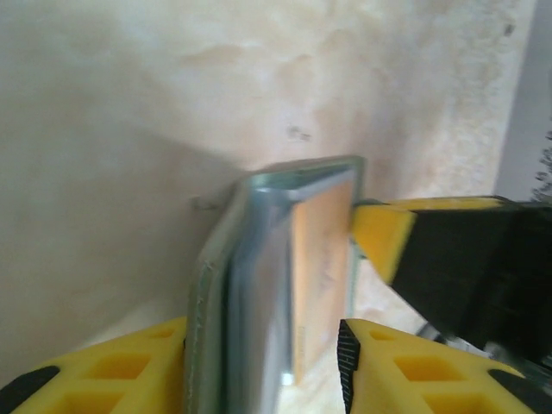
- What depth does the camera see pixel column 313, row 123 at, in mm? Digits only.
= 147
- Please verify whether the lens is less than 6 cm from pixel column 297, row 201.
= no
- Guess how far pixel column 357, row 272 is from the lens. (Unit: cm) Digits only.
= 20.7
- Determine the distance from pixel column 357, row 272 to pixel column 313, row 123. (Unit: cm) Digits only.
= 10.3
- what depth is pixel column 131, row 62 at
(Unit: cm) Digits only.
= 8.7
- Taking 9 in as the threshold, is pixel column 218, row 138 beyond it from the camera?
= no
